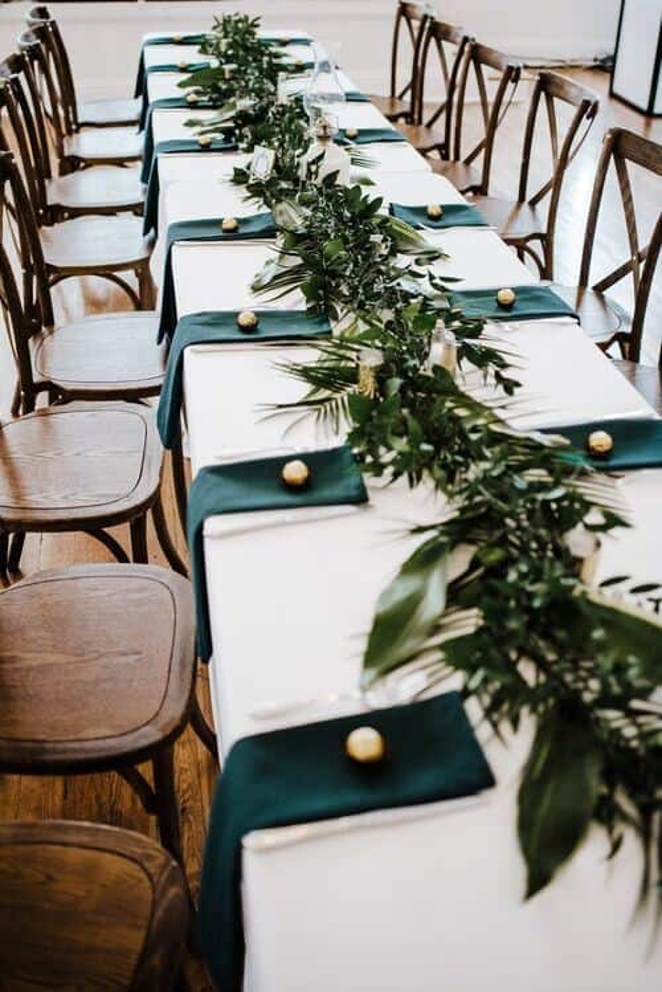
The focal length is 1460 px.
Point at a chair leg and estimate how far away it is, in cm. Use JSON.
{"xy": [167, 801], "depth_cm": 273.8}
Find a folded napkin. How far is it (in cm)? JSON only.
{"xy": [261, 496], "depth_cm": 254.6}
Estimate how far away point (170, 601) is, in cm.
281.4
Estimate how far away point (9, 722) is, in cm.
257.2
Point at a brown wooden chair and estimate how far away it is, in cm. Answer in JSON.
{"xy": [527, 204], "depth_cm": 481.5}
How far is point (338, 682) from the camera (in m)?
2.24
